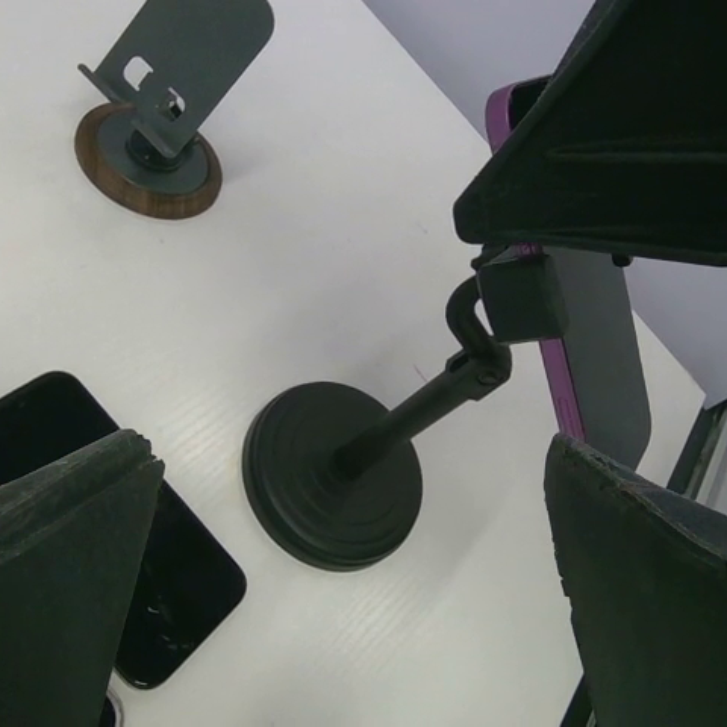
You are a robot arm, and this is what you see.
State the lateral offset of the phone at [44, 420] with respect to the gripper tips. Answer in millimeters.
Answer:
Should be 149 mm left.
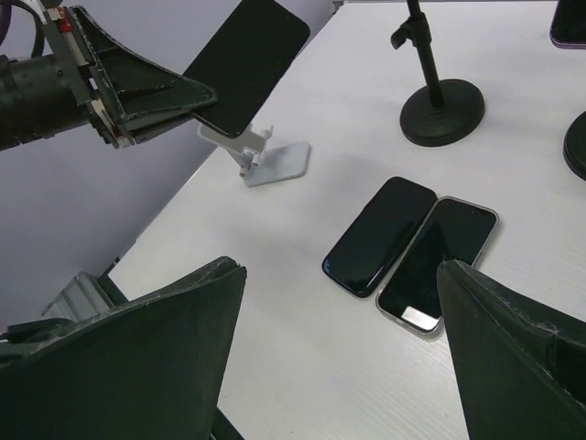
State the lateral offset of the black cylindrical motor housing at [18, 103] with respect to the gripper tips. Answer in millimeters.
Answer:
Should be 239 mm left.
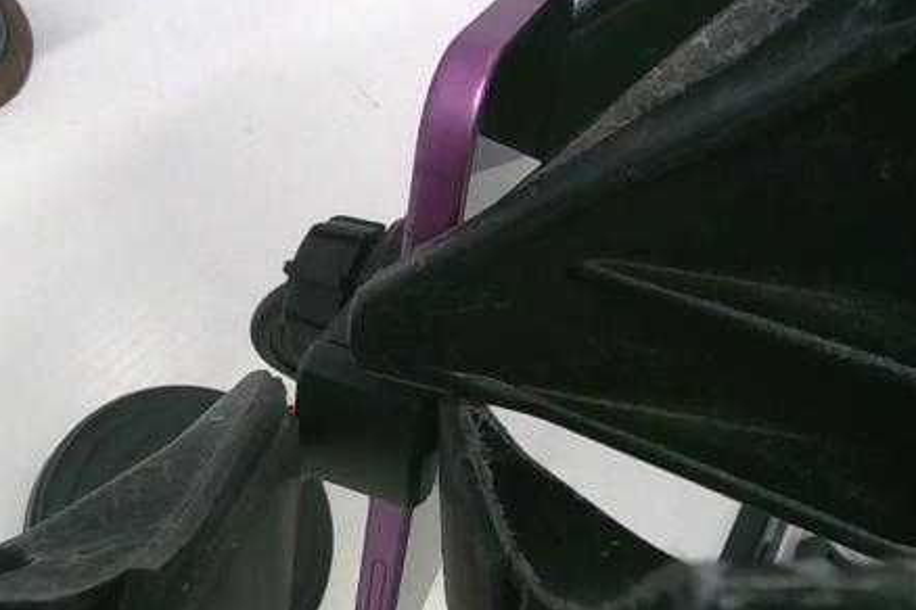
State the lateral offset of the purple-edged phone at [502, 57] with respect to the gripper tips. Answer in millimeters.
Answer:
Should be 19 mm right.
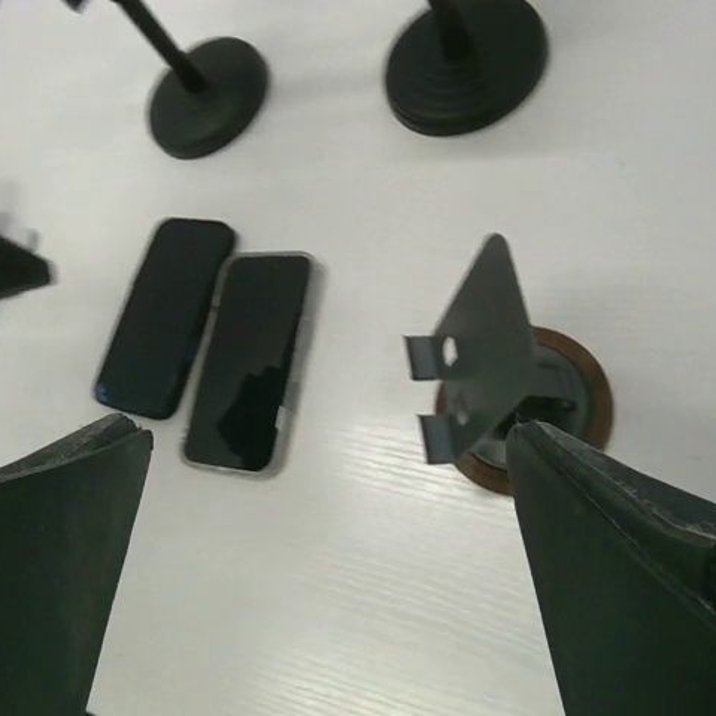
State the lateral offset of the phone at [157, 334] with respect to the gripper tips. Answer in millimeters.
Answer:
Should be 125 mm left.
